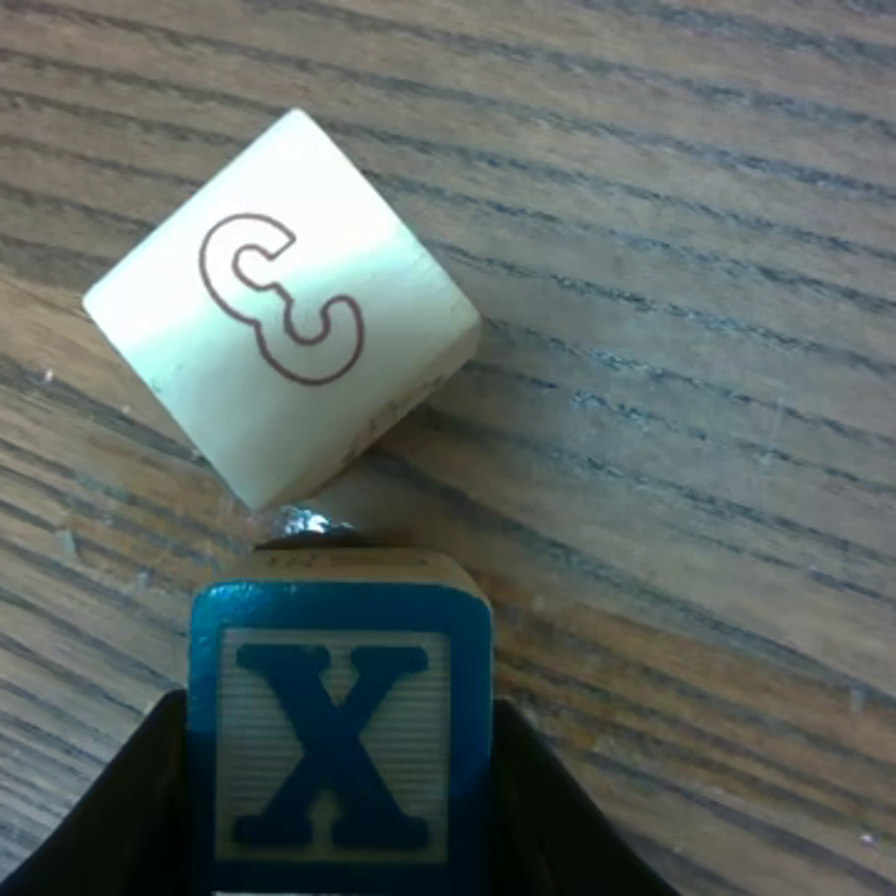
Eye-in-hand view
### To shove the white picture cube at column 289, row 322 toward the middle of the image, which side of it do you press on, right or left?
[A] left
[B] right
[A] left

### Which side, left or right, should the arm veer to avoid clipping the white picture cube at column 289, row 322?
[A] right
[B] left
[A] right

